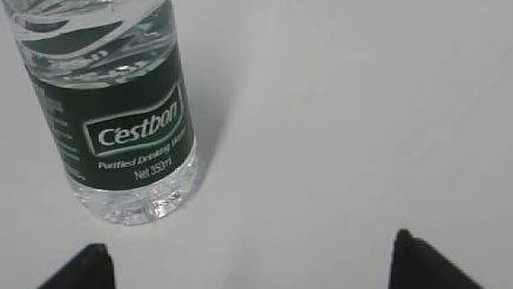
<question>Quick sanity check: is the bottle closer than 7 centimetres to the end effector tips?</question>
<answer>No</answer>
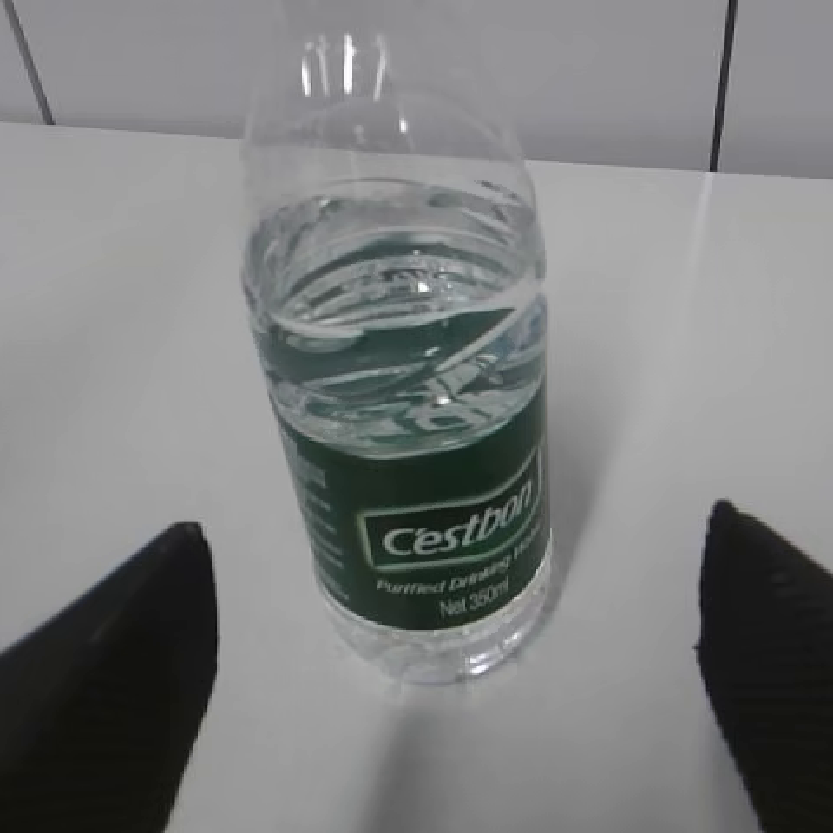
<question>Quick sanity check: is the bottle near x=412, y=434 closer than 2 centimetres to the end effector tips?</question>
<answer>No</answer>
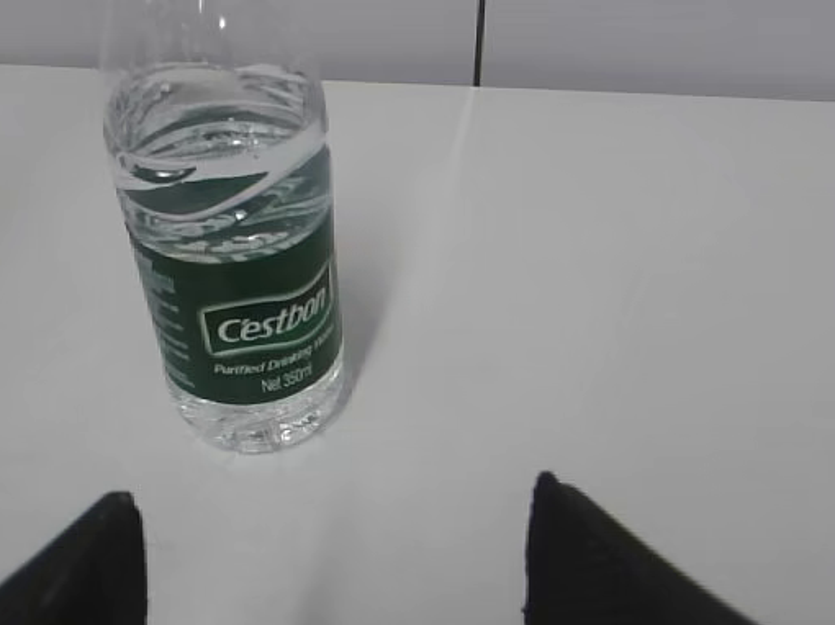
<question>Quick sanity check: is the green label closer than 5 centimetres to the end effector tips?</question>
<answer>No</answer>
